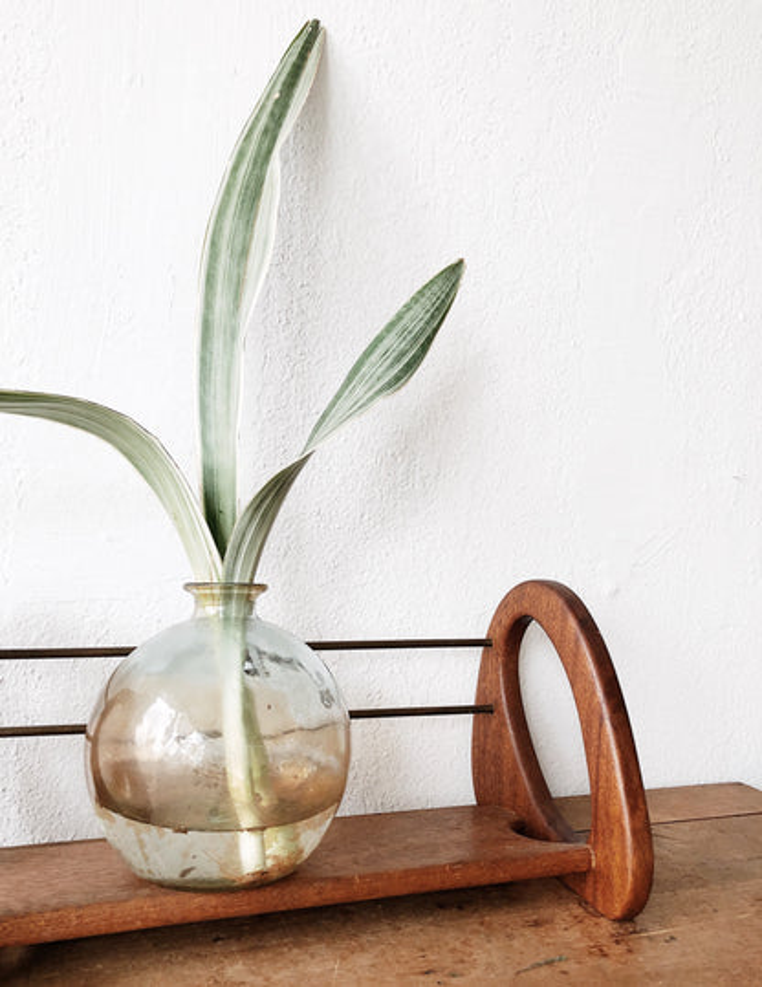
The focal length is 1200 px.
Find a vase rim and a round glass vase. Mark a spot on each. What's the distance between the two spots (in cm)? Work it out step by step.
Vase rim: at (226, 590), depth: about 55.6 cm
Round glass vase: at (218, 748), depth: about 52.1 cm
Difference in the image plane: about 6.6 cm
Depth difference = 55.6 - 52.1 = 3.5 cm
Distance = sqrt(difference in the image plane^2 + depth difference^2) = sqrt(6.6^2 + 3.5^2) = 7.5 cm
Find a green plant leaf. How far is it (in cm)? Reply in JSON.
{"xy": [242, 270], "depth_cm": 61.3}
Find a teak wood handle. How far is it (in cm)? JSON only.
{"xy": [601, 746], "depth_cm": 58.3}
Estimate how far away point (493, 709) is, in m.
0.69
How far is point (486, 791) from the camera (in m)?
0.69
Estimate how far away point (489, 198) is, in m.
0.74
